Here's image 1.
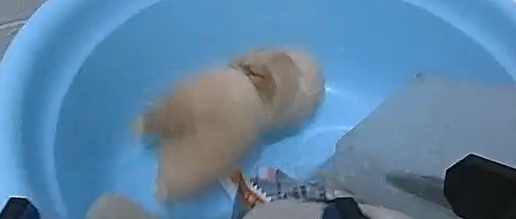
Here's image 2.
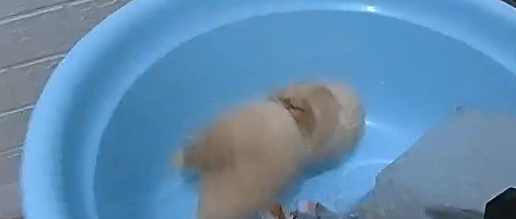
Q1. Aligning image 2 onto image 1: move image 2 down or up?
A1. Up

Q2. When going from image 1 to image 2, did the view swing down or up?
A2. Up

